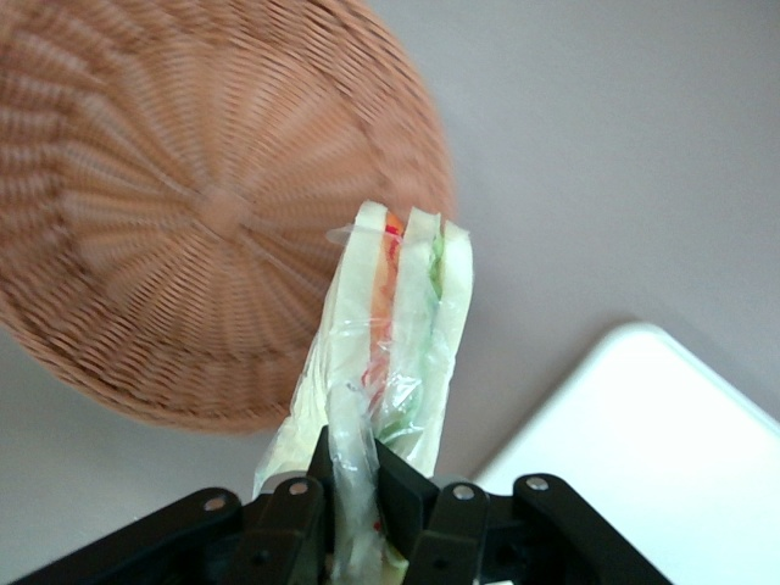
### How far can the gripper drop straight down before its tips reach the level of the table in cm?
19.4

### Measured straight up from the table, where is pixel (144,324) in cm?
1.6

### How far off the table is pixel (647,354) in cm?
0.0

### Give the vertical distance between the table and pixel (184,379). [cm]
3.2

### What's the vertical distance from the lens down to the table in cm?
33.8

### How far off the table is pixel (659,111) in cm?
0.0

